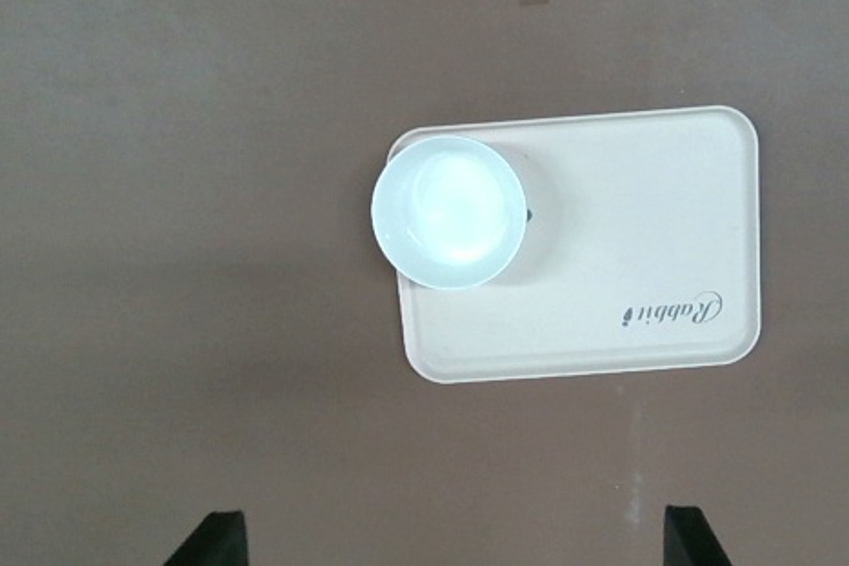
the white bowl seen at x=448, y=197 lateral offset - 3.6 centimetres left
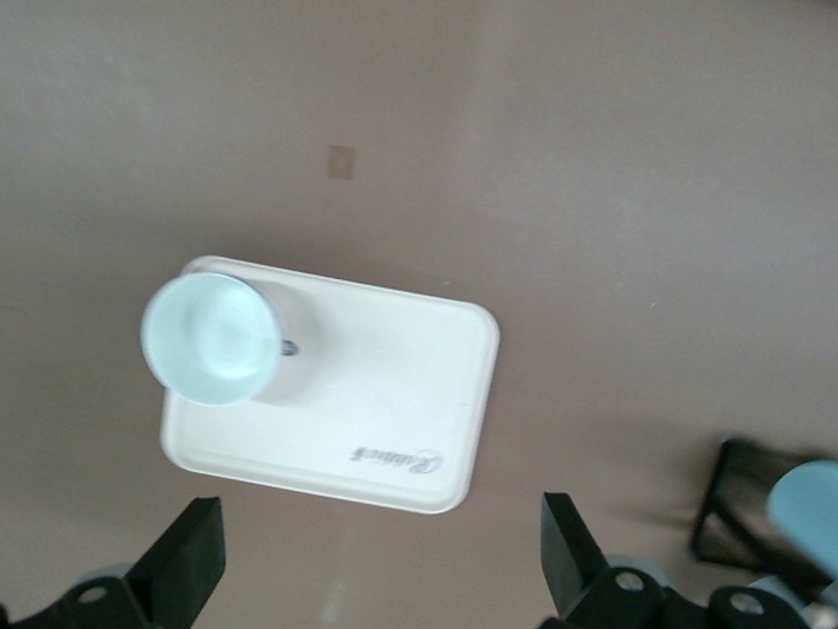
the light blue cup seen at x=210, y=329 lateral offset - 18.6 centimetres left
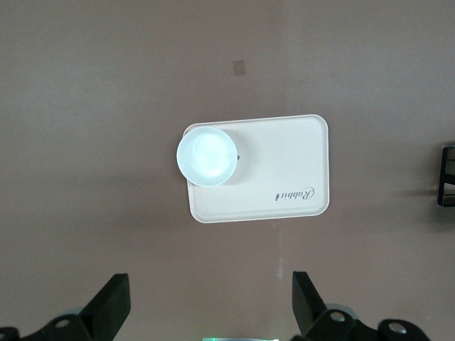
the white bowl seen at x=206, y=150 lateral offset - 3.9 centimetres left
